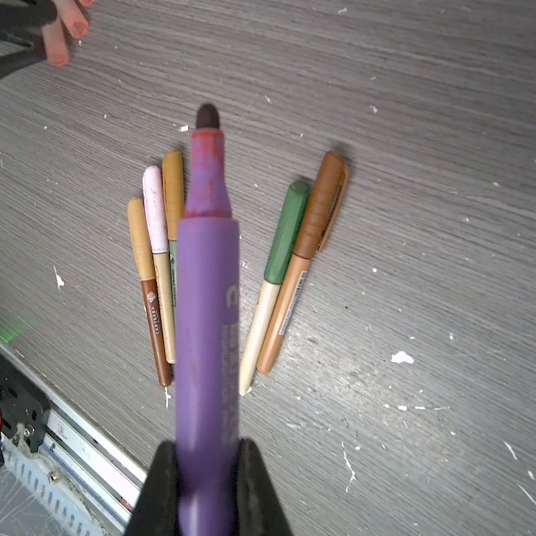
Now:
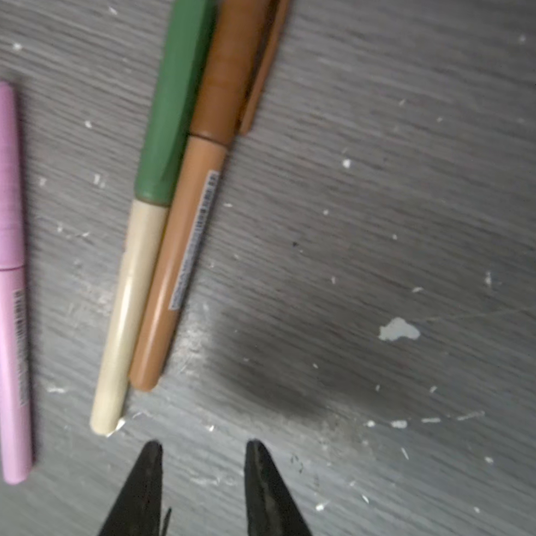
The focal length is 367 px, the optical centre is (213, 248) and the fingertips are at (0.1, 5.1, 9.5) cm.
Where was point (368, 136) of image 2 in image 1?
[386, 258]
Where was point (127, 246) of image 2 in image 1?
[260, 302]
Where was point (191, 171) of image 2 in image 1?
[293, 270]
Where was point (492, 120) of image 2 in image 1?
[451, 257]
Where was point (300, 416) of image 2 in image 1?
[347, 397]
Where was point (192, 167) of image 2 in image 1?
[294, 269]
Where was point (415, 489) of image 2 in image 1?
[410, 444]
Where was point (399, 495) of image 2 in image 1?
[402, 446]
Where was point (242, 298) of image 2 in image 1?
[317, 331]
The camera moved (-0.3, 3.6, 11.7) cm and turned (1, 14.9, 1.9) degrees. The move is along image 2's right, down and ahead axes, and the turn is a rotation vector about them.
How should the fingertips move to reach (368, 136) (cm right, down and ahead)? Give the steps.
Match in image 1: (386, 258)
Lens distortion: small, but non-square pixels can throw off triangulation
Depth: about 10.4 cm
Right of the camera: about 4.4 cm
Down from the camera: about -3.0 cm
Offset = (right, down, depth) - fingertips = (4.4, -3.0, 10.4) - (0.1, 5.1, 9.5) = (4.3, -8.1, 0.9) cm
Between the fingers? no
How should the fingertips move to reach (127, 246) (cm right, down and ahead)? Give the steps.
Match in image 1: (260, 302)
Lens distortion: small, but non-square pixels can throw off triangulation
Depth: about 11.3 cm
Right of the camera = (x - centre x) * depth / focal length = (127 - 213) * 11.3 / 367 = -2.6 cm
Down from the camera = (y - centre y) * depth / focal length = (246 - 248) * 11.3 / 367 = -0.1 cm
Offset = (right, down, depth) - fingertips = (-2.6, -0.1, 11.3) - (0.1, 5.1, 9.5) = (-2.7, -5.2, 1.8) cm
Between the fingers? no
